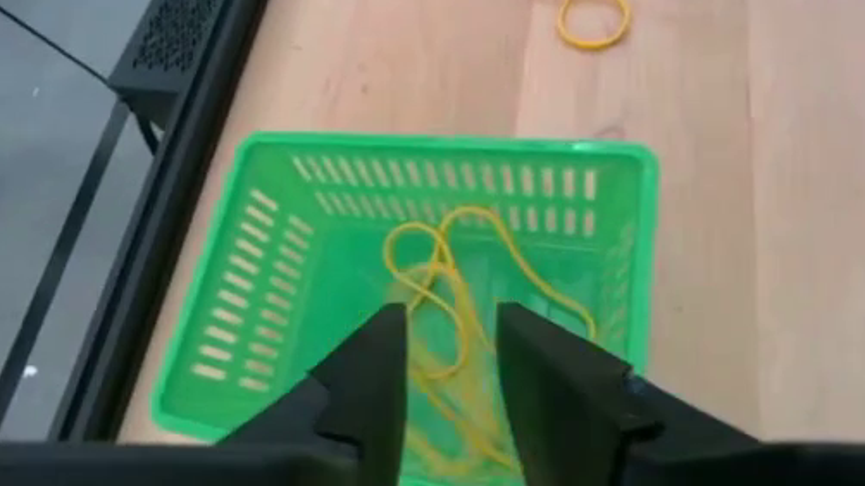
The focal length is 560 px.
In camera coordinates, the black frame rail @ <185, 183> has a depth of 27.9 cm.
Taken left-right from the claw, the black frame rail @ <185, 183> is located 12.1 cm left.
